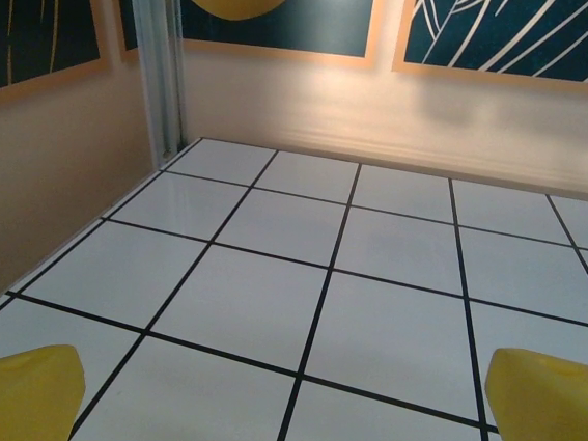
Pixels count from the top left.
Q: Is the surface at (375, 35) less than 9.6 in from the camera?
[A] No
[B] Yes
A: A
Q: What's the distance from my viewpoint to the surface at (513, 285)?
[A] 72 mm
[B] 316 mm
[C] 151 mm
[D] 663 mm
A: B
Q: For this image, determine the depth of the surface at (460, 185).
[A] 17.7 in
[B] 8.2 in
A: A
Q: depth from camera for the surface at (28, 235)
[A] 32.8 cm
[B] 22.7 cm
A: A
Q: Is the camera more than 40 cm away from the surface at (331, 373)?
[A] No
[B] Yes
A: A
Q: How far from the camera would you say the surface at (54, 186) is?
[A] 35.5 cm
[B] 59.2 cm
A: A
